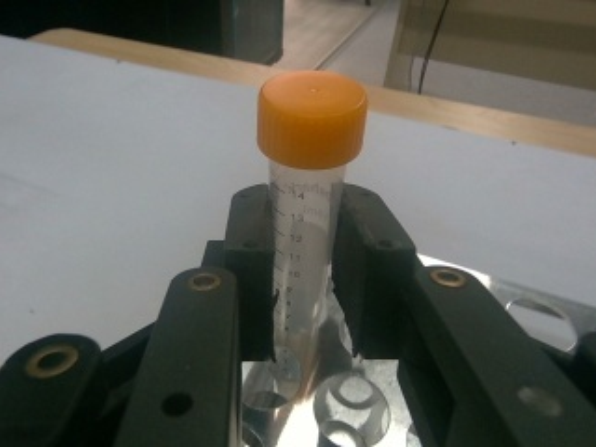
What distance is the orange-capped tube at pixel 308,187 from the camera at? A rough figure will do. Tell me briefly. The orange-capped tube at pixel 308,187 appears at a camera distance of 7 cm.
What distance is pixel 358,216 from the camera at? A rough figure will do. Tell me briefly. Pixel 358,216 appears at a camera distance of 8 cm.
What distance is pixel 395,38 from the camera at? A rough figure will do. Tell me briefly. Pixel 395,38 appears at a camera distance of 145 cm.
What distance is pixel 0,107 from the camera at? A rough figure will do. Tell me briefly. Pixel 0,107 appears at a camera distance of 35 cm.
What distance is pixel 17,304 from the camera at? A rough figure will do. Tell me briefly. Pixel 17,304 appears at a camera distance of 20 cm.
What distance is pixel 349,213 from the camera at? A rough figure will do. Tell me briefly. Pixel 349,213 appears at a camera distance of 9 cm.
